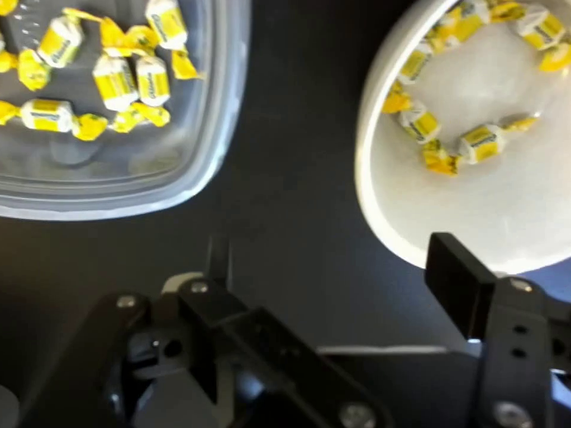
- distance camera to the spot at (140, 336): 4.2in
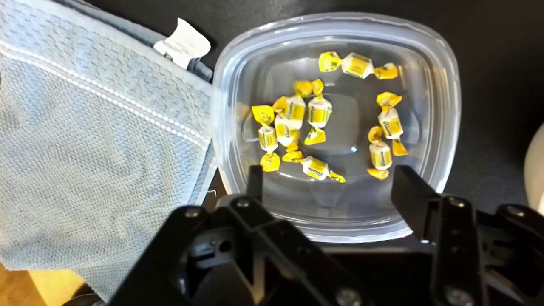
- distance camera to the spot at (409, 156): 10.1in
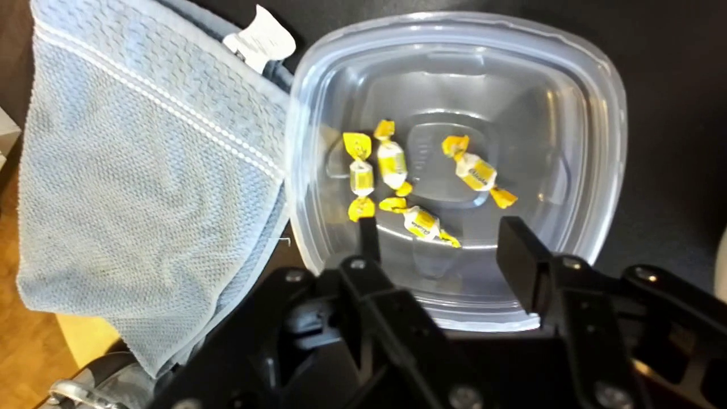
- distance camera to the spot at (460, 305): 10.0in
